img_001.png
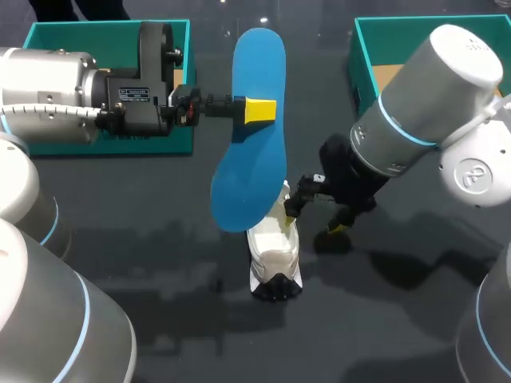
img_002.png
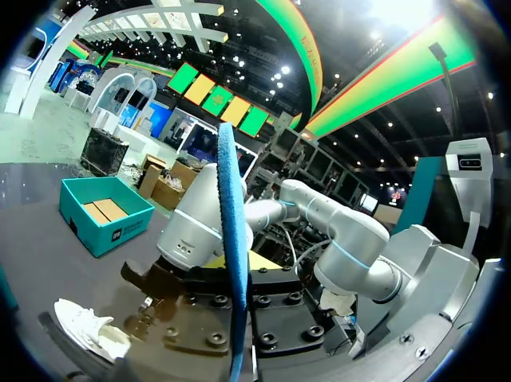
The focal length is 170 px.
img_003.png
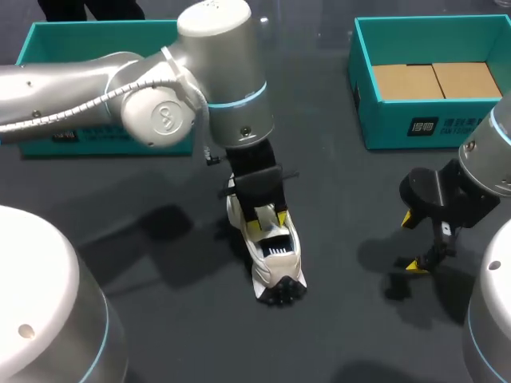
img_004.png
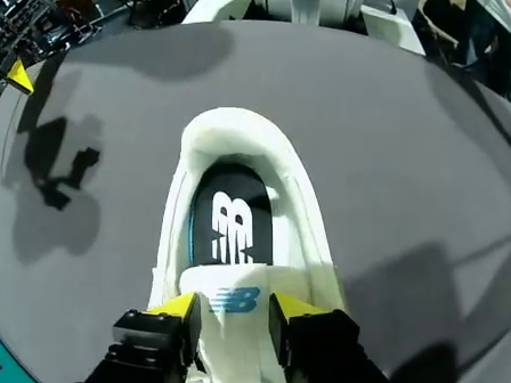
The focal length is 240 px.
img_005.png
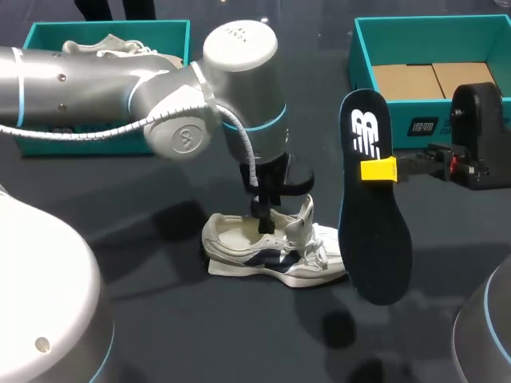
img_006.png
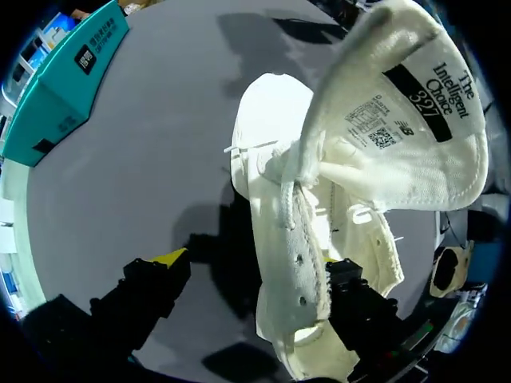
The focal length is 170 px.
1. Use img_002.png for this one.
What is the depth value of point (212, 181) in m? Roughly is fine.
0.3
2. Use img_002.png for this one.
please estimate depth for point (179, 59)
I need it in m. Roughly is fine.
5.8
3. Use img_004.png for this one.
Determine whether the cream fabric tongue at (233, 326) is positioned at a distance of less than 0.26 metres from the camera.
yep
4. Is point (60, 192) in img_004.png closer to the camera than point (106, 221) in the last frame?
nope
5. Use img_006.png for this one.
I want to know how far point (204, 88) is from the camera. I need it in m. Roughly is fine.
0.2
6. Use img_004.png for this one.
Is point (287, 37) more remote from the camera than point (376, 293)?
yep
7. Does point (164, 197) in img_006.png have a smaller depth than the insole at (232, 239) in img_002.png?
nope
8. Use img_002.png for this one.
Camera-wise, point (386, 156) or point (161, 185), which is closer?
point (161, 185)
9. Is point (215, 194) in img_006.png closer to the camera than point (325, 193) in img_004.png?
yep
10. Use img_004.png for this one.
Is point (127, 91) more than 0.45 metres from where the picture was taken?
nope
